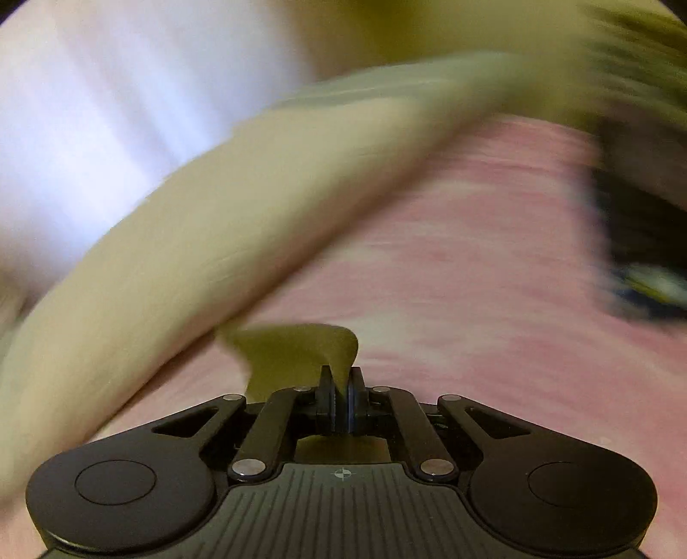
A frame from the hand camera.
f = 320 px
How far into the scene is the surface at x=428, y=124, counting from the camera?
38 cm

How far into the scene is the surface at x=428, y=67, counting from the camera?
43 cm

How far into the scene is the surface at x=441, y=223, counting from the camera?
35 cm

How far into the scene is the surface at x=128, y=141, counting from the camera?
96 cm

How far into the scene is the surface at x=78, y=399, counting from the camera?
31 cm

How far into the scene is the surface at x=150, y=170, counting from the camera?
109 cm

